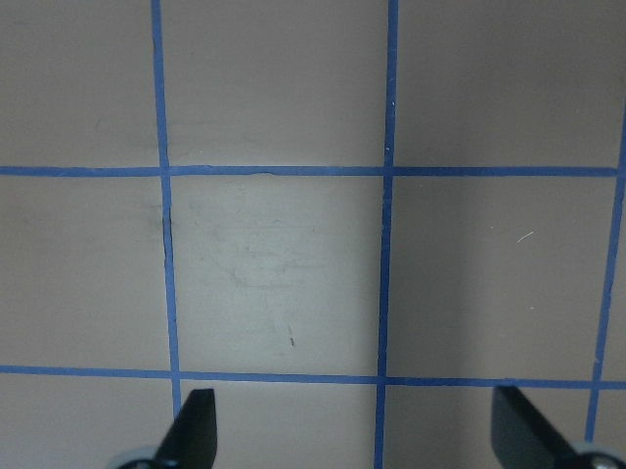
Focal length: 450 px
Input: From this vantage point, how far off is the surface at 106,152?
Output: Around 49.0cm.
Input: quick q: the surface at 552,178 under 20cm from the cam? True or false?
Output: False.
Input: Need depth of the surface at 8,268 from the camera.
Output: Around 51.8cm.
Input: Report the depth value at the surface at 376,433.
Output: Around 53.1cm.
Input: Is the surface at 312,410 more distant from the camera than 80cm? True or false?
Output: False.
